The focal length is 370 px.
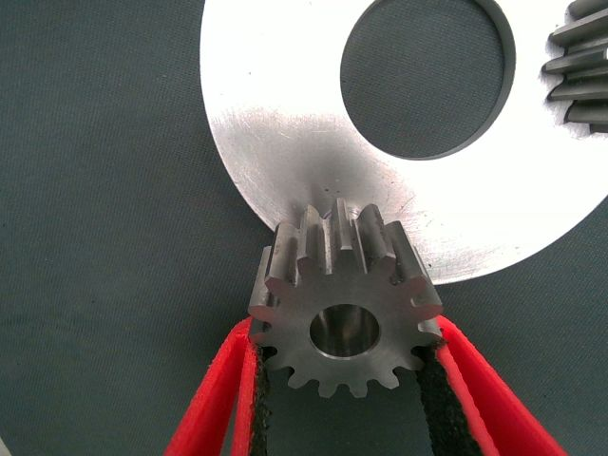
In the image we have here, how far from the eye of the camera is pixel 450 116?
115 mm

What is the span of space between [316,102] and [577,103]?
74 mm

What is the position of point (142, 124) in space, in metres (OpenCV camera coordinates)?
(-0.056, -0.038, 0.125)

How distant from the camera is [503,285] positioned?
0.130 metres

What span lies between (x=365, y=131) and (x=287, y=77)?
0.030m

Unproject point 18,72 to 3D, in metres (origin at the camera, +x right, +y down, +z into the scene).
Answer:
(-0.099, -0.056, 0.124)

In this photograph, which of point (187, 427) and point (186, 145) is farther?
point (186, 145)

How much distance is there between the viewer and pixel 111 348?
156 mm

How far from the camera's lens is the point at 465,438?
0.209ft

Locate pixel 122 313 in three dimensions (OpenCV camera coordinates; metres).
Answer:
(-0.076, 0.032, 0.151)

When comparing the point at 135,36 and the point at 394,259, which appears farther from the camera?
the point at 135,36

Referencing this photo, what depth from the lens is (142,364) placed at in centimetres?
15.8

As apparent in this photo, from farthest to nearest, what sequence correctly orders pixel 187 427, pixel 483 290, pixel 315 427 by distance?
pixel 315 427
pixel 483 290
pixel 187 427

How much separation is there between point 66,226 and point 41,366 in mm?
72

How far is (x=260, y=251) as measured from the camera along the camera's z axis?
0.442ft

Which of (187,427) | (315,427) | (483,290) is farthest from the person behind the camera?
(315,427)

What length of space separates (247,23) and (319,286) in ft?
0.269

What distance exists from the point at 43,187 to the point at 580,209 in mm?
188

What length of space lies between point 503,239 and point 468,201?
0.059 feet

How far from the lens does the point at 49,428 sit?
0.572 ft

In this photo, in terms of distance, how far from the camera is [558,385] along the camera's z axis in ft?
0.465

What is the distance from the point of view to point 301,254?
74 mm

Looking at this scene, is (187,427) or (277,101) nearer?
(187,427)
